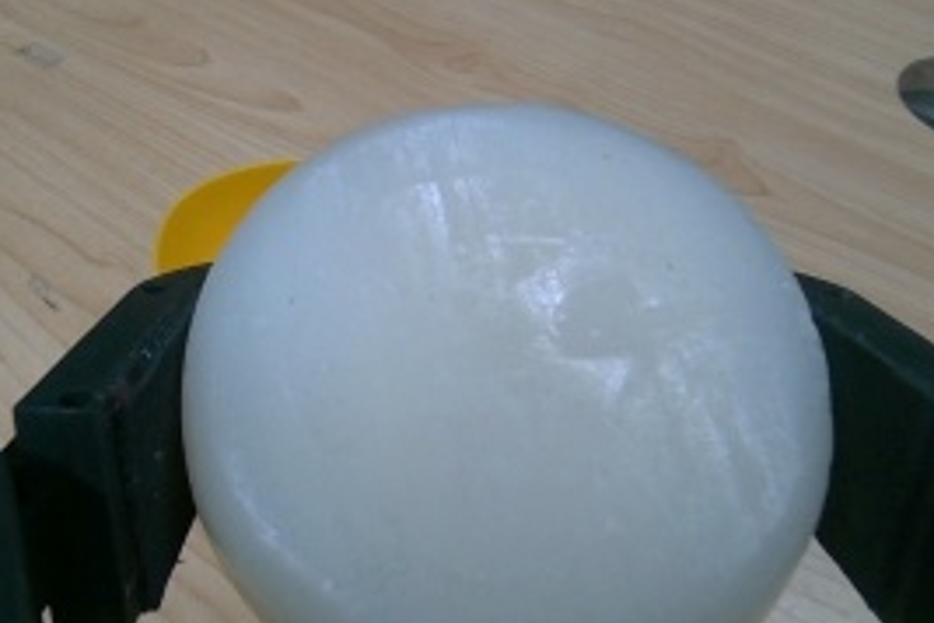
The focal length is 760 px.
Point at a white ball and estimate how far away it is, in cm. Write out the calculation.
Position in the image: (508, 418)
Edge pixels: (187, 406), (827, 406)
Size in pixels = 827 - 187 = 640 px
True size ≈ 6.1 cm
Depth = focal length · true size / size in pixels = 760 · 6.1 / 640 = 7.2 cm
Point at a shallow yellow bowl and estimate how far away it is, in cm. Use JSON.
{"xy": [201, 222], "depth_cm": 19.8}
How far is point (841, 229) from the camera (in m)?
0.256
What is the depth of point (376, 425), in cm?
6.8
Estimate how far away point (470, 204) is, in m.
0.074
